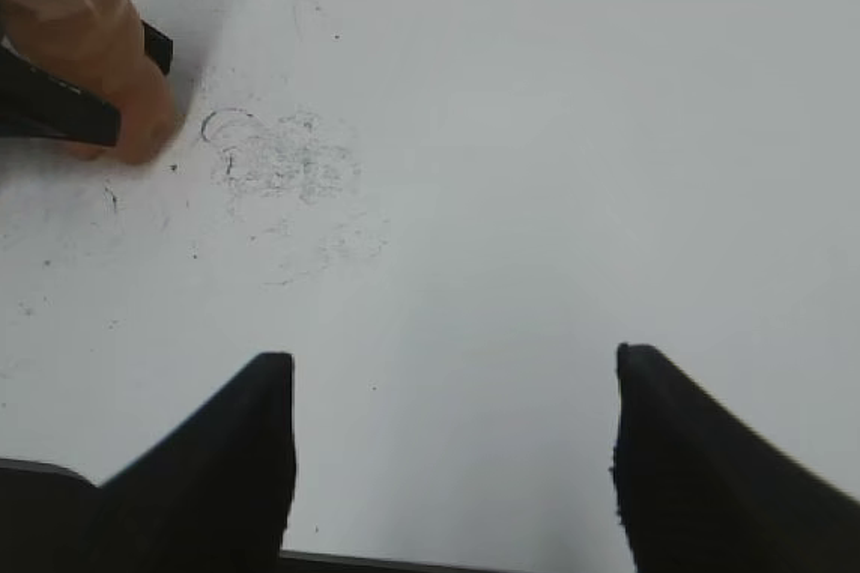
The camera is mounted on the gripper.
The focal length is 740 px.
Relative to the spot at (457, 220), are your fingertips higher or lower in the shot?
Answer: Lower
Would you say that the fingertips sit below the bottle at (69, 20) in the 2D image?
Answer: Yes
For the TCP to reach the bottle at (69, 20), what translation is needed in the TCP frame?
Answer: Left by 15.1 centimetres, then up by 3.5 centimetres, then forward by 21.4 centimetres
